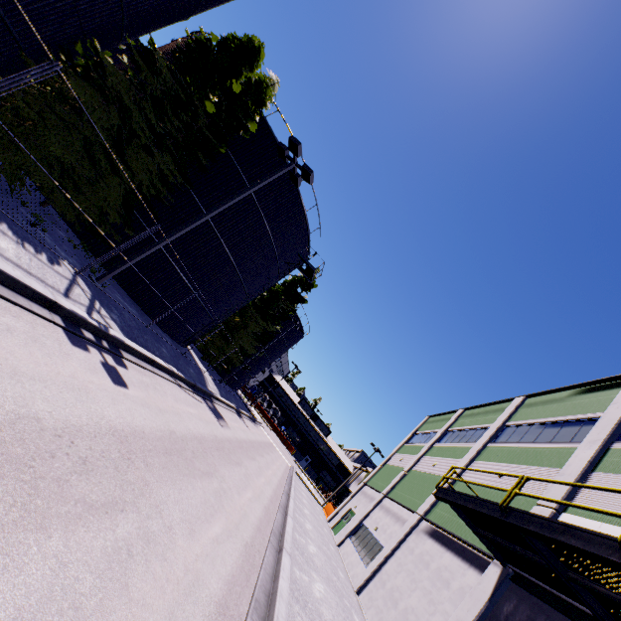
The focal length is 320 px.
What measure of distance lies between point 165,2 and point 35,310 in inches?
435

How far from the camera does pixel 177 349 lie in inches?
800

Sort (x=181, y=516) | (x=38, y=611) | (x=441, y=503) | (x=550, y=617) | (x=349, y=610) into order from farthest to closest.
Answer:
(x=441, y=503) > (x=349, y=610) > (x=550, y=617) > (x=181, y=516) > (x=38, y=611)

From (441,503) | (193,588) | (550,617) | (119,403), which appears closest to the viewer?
(193,588)

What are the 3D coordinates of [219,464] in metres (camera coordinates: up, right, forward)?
(-5.10, -3.04, 10.51)

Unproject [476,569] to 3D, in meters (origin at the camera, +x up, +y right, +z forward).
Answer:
(-9.35, 5.98, 11.49)

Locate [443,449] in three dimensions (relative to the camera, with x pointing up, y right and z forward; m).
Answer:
(-10.41, 9.96, 23.88)

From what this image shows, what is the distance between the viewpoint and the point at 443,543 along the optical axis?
14.3 meters

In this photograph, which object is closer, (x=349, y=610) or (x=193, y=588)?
(x=193, y=588)

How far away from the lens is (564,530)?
19.3ft

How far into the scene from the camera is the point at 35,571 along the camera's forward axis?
2719mm

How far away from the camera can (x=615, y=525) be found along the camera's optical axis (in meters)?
8.97

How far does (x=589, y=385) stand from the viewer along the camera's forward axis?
52.2 ft

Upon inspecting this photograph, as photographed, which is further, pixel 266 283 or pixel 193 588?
pixel 266 283

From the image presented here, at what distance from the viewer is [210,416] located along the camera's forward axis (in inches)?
591

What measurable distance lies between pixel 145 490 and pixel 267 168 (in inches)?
725

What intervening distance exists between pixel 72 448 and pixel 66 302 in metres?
4.17

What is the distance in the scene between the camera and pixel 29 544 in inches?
112

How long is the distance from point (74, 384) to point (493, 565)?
44.8ft

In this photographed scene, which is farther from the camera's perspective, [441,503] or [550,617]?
[441,503]

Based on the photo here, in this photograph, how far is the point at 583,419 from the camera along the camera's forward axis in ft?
46.5

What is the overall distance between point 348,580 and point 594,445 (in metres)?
13.8

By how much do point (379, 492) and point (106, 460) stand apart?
26598mm
